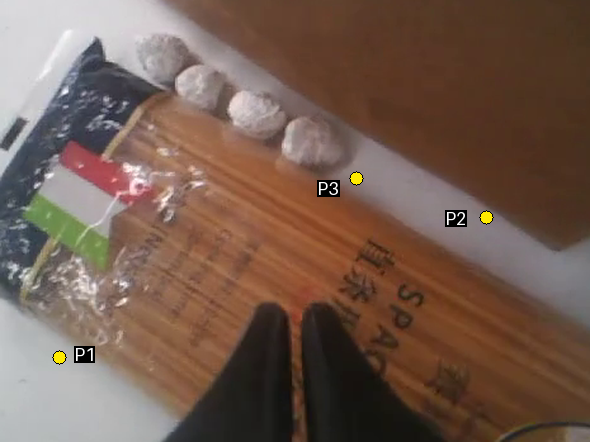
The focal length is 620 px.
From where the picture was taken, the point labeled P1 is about 214 mm away.
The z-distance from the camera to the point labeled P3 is 214 mm.
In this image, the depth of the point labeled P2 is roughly 206 mm.
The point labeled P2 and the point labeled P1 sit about 151 mm from each other.
